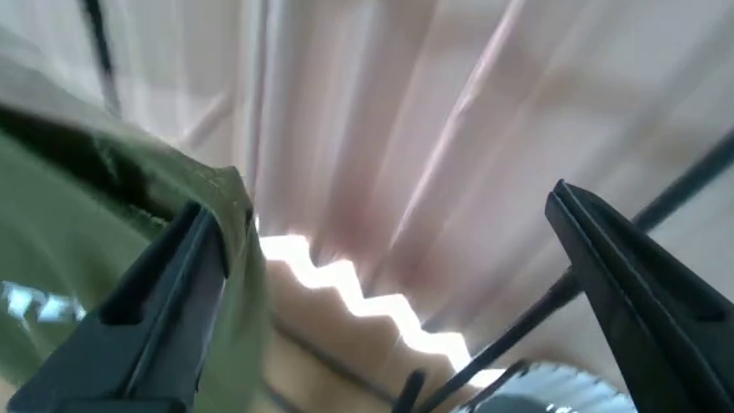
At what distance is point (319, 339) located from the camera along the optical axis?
3.471 feet

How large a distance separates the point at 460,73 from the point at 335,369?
2.475 ft

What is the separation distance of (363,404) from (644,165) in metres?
0.79

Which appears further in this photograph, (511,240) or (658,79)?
(511,240)

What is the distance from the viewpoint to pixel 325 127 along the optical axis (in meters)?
0.83

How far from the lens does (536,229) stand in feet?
2.64

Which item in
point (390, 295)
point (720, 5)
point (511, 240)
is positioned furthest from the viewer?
point (390, 295)

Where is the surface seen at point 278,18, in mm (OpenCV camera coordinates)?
(-145, -311, 696)

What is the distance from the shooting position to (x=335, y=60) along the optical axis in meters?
0.71

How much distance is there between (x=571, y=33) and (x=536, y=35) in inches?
1.70

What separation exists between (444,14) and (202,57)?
485 mm

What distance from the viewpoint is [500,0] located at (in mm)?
555

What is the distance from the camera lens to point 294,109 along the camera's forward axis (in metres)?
0.83

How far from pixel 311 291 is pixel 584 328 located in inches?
25.94

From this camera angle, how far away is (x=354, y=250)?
3.630 ft

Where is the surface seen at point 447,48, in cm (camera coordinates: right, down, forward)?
(12.0, -23.6, 62.8)

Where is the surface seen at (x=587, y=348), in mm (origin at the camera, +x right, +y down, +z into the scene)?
(423, 274, 797)

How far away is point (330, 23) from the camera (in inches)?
26.32

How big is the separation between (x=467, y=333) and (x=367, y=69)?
30.11 inches

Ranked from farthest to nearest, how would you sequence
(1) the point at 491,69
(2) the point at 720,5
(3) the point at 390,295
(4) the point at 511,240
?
1. (3) the point at 390,295
2. (4) the point at 511,240
3. (1) the point at 491,69
4. (2) the point at 720,5

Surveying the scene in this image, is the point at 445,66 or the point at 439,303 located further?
the point at 439,303

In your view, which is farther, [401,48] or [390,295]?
[390,295]

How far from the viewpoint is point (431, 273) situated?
104.3 centimetres
